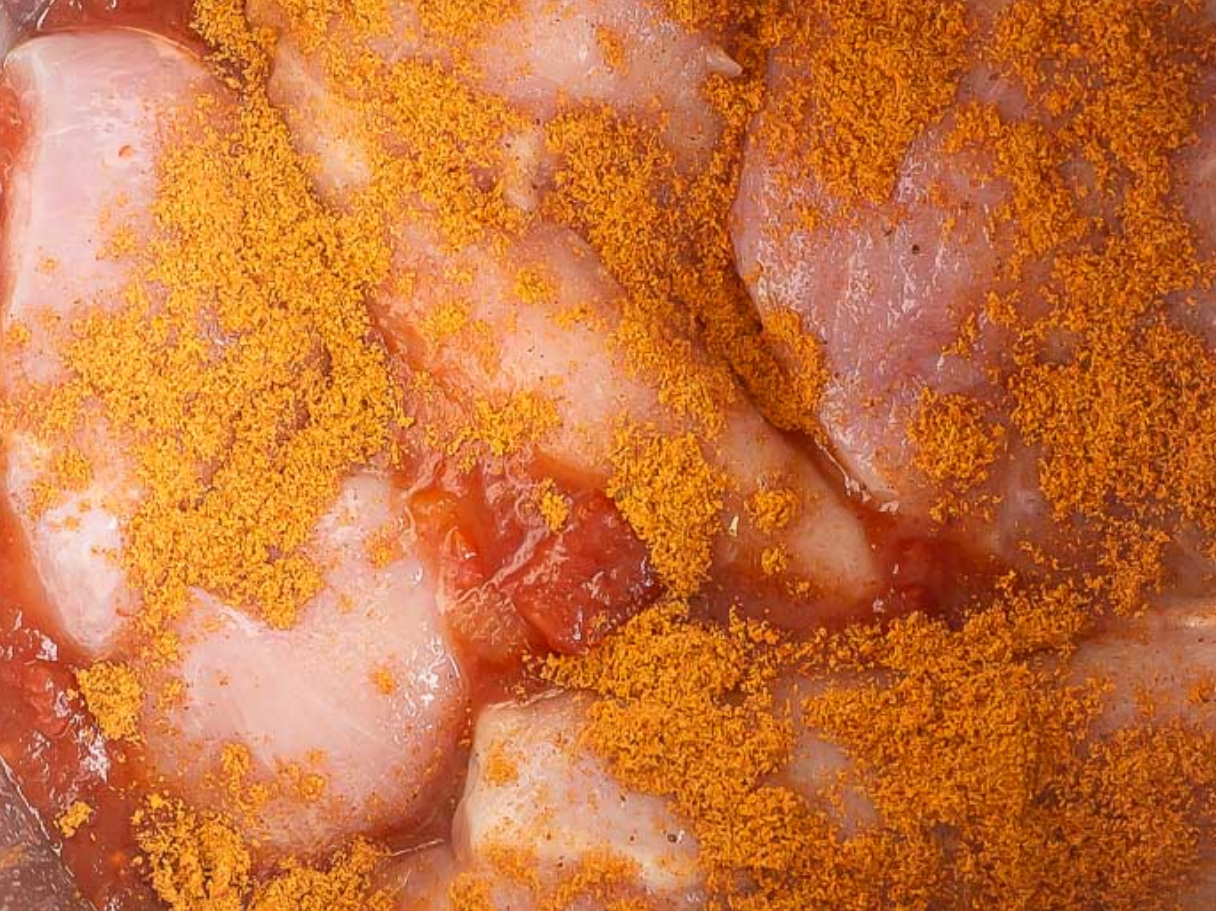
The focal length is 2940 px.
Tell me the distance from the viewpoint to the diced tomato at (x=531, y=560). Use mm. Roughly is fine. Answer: 406
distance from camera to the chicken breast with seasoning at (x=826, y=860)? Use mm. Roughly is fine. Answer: 388
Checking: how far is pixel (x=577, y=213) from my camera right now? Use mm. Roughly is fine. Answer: 401
